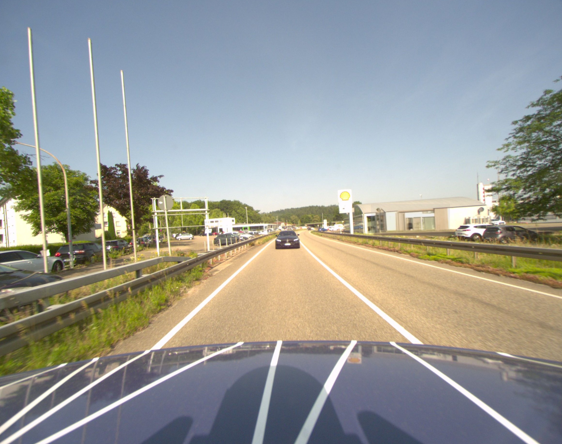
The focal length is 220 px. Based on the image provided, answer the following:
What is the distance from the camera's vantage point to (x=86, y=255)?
44.5 feet

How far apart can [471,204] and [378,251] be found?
3801 centimetres

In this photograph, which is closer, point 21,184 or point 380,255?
point 21,184

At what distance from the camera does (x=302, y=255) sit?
43.8 feet

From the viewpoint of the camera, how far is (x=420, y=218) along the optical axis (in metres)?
30.6

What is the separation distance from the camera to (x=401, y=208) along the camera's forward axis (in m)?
42.2

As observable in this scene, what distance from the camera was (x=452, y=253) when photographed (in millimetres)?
10326

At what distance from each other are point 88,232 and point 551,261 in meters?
46.5

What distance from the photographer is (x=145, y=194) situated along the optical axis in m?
25.9

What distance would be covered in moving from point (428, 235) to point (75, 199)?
49406 millimetres

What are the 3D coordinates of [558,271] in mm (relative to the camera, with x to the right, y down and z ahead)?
(8037, 1447, 6346)

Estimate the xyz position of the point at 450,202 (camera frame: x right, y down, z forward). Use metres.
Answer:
(31.91, -3.50, 41.64)

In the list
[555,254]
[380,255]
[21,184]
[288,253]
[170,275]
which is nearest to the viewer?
[170,275]

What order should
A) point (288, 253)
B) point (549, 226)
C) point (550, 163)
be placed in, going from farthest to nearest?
point (549, 226) → point (550, 163) → point (288, 253)

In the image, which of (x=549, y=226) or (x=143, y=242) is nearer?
(x=143, y=242)

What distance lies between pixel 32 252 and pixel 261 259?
25.3 metres

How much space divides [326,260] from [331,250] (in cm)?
477

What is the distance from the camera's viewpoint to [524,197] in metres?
20.7

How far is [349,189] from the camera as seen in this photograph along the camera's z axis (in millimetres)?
32934

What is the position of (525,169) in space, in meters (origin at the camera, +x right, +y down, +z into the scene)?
(22.15, -4.76, 20.26)

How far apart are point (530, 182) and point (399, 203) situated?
25.6 m

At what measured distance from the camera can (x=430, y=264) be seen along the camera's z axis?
9267 mm

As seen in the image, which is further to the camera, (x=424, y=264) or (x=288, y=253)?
(x=288, y=253)
